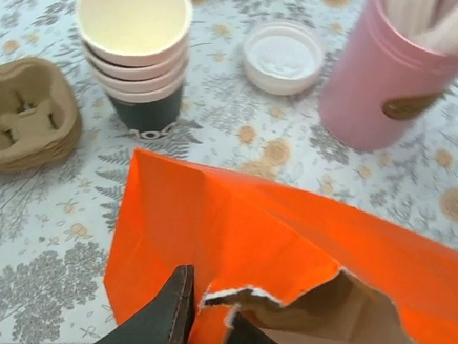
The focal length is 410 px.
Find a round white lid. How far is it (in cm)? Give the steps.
Pixel: (284, 54)
Endpoints: (244, 57), (324, 57)
Size in pixels = 324 - 244 = 80 px
Real size ≈ 9.2 cm
Distance from the camera = focal length * real size / size in pixels = 410 * 9.2 / 80 = 47.1 cm
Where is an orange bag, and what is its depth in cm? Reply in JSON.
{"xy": [265, 238], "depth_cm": 9.7}
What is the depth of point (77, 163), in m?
0.449
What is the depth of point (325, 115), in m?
0.455
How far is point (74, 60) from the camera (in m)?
0.488
